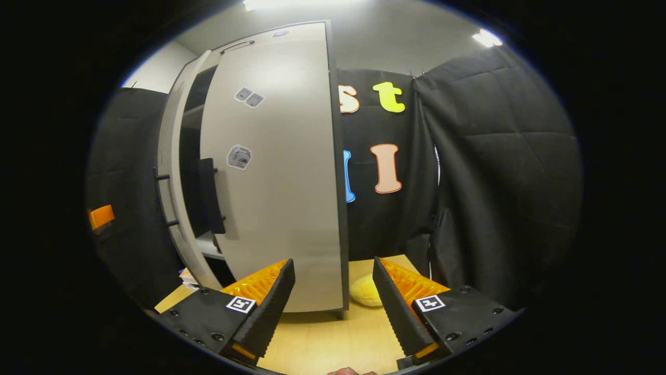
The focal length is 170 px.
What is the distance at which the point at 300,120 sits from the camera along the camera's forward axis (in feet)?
0.805

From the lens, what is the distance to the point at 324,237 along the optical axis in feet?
0.963

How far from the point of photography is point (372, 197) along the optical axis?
2.869ft

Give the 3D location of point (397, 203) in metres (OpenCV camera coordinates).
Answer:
(0.373, 0.083, 0.927)

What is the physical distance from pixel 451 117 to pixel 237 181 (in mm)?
983

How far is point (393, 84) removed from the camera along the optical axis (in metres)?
0.848

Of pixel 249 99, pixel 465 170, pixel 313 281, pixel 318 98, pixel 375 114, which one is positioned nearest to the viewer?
pixel 249 99

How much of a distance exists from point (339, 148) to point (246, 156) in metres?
0.155

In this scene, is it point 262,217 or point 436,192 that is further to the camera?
point 436,192

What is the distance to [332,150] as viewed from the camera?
27.1 cm

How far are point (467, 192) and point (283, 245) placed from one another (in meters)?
0.845

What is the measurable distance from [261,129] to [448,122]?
3.027 feet

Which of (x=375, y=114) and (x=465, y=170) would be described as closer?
(x=465, y=170)

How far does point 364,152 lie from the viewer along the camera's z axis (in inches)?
32.82

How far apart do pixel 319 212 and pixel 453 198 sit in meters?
0.833

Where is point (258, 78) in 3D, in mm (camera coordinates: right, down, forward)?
(-134, -228, 206)

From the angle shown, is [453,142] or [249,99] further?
[453,142]

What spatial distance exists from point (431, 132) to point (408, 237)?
0.771 m

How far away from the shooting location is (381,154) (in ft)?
2.814

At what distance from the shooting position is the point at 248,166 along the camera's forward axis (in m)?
0.236

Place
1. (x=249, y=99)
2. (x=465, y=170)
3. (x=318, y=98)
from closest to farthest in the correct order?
(x=249, y=99)
(x=318, y=98)
(x=465, y=170)

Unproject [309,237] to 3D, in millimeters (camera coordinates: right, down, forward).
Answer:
(-44, 94, 287)

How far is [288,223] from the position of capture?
0.273 metres
